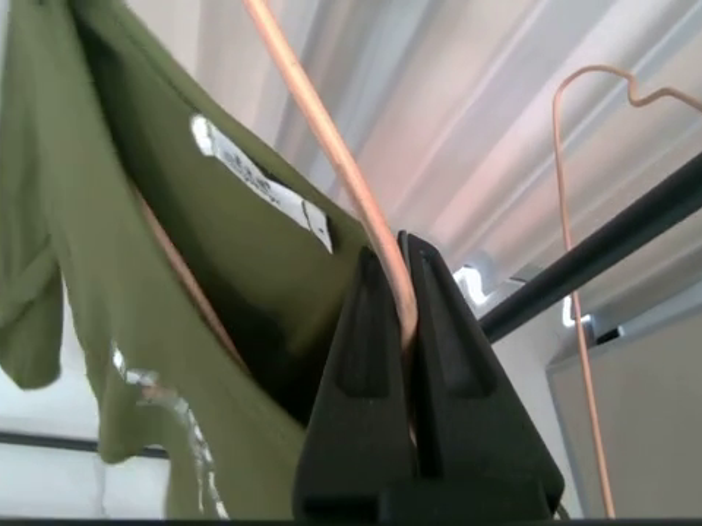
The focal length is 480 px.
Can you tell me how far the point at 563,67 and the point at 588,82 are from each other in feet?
0.208

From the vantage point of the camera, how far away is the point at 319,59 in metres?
0.939

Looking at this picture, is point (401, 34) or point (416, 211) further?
point (416, 211)

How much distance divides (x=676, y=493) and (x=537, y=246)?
67.7cm

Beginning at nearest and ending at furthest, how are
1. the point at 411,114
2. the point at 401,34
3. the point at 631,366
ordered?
the point at 401,34
the point at 411,114
the point at 631,366

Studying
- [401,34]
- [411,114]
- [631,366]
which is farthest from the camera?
[631,366]

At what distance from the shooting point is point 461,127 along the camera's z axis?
1.056 metres

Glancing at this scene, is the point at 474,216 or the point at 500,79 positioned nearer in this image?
the point at 500,79

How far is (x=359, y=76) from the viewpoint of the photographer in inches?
36.45

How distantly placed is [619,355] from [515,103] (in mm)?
777

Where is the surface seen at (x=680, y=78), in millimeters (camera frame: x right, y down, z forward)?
(646, -363, 912)

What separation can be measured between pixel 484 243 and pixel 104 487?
3.604ft

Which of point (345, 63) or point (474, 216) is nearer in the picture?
point (345, 63)

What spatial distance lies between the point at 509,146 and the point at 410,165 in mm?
235

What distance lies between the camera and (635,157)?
1063 mm

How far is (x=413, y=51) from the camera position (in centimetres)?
87.4

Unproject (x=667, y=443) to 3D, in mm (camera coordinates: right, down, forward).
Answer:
(769, 439, 1130)

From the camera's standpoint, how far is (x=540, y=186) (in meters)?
1.163

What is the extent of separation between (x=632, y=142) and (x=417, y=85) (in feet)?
1.646

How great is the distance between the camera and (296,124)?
105.9 cm

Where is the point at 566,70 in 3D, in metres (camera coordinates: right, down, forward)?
(0.424, -0.378, 0.921)

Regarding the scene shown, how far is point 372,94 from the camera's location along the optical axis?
934 mm

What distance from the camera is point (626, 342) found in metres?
1.286
